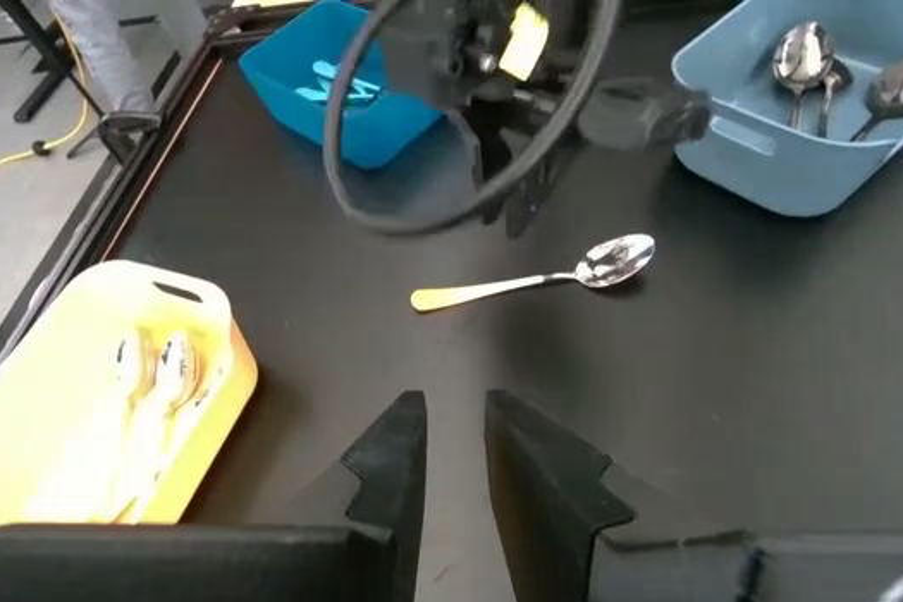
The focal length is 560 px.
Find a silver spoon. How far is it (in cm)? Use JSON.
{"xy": [802, 61], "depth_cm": 41.0}
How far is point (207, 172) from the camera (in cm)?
55.7
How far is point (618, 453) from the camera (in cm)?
31.8
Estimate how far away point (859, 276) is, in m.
0.34
